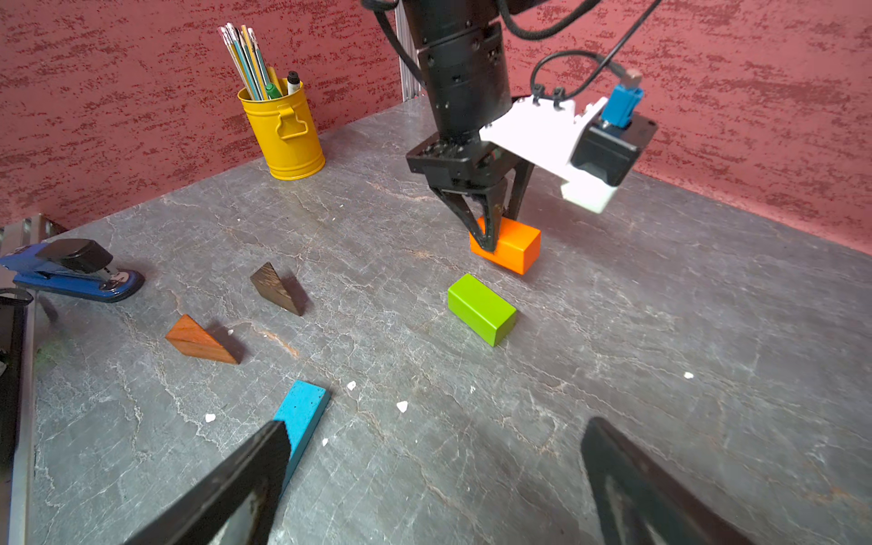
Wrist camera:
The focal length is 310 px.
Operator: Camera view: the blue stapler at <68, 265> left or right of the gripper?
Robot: left
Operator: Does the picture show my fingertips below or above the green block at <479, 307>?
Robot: below
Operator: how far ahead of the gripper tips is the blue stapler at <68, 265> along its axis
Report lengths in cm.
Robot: 22cm
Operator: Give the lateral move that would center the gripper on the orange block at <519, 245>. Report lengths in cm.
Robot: 7cm right
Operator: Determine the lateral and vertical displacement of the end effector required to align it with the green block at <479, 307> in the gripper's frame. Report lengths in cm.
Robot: 4cm right, 7cm down
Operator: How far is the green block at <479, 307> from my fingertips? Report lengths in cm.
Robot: 19cm
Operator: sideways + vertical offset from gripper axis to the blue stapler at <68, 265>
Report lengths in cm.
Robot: 38cm left, 5cm down
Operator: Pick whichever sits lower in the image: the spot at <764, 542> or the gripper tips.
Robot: the spot at <764, 542>
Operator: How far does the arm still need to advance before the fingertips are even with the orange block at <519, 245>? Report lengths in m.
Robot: 0.18m
